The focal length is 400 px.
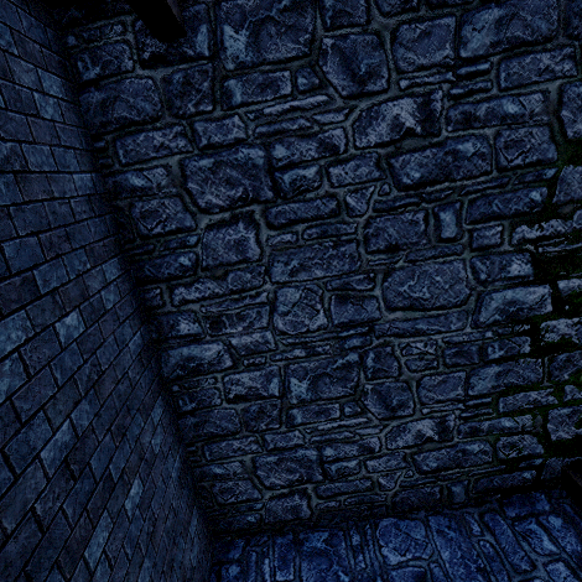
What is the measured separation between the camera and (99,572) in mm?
2441

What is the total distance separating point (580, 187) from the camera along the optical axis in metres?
4.02

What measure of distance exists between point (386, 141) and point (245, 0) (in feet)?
5.54

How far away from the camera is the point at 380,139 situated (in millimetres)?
3782

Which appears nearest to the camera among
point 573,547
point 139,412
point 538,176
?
point 139,412

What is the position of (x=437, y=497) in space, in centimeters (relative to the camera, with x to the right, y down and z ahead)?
(186, 263, 502)

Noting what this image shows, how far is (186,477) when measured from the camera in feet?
14.4

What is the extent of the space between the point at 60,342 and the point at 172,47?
2655 mm

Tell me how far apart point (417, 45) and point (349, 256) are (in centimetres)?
192

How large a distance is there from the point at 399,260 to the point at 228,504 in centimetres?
364

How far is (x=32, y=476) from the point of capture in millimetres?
2028

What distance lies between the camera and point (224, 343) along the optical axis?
4261 mm

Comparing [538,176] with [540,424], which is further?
[540,424]

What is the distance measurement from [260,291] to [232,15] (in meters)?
2.44

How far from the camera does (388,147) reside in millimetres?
3808

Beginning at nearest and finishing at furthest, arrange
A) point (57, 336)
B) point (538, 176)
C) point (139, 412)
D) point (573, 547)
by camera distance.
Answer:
point (57, 336) < point (139, 412) < point (538, 176) < point (573, 547)

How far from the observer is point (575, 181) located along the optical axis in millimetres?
4004

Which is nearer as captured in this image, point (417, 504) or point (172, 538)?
point (172, 538)

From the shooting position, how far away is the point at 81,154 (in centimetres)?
334

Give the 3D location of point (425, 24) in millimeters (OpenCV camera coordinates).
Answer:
(1142, -2279, 3547)

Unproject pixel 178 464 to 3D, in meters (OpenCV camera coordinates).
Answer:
(-1.24, 1.92, 4.24)

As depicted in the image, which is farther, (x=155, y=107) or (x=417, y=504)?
(x=417, y=504)

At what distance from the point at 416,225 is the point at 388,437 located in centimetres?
250
